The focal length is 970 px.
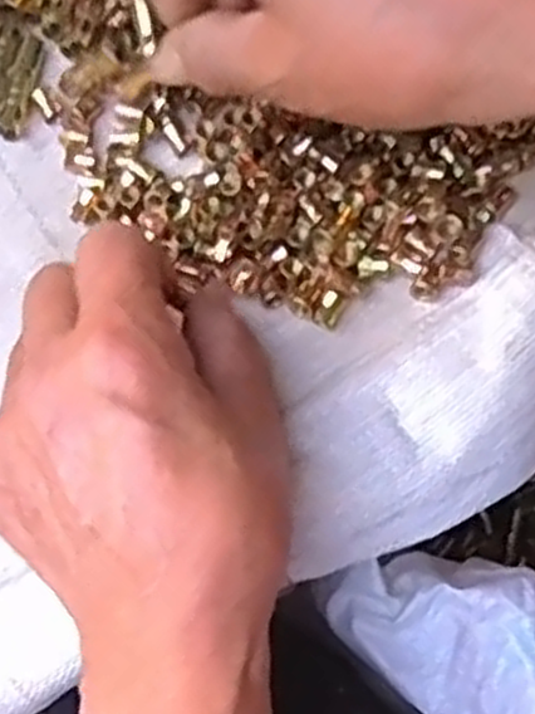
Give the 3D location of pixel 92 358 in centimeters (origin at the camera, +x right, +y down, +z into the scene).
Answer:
(-4.5, 0.1, 25.1)

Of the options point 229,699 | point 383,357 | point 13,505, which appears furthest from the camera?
point 383,357

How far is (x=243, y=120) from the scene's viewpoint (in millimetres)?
342

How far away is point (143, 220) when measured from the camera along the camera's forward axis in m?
0.34

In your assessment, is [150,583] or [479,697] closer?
[150,583]

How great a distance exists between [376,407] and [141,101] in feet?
0.45

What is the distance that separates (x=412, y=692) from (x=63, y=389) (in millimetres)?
182

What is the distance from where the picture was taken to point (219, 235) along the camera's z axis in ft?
1.10

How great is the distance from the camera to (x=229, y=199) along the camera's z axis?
0.34 m

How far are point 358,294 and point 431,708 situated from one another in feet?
0.50

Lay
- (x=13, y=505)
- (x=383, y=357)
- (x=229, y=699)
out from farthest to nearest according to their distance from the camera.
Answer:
(x=383, y=357), (x=13, y=505), (x=229, y=699)

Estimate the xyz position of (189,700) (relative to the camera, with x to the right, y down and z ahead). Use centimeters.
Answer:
(-1.9, 8.5, 23.1)

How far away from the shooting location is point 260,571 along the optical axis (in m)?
0.25

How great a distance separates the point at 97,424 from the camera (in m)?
0.25

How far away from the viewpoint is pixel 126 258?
10.68 inches

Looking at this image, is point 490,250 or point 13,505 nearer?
point 13,505

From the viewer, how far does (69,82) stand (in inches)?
14.22

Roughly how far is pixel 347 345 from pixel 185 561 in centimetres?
11.5

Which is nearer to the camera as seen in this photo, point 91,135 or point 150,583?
point 150,583

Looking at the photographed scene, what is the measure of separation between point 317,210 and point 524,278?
0.234ft

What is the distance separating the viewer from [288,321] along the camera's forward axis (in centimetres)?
33.0

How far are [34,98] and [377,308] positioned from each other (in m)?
0.14

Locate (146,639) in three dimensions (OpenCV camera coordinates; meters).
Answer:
(-0.030, 0.071, 0.237)
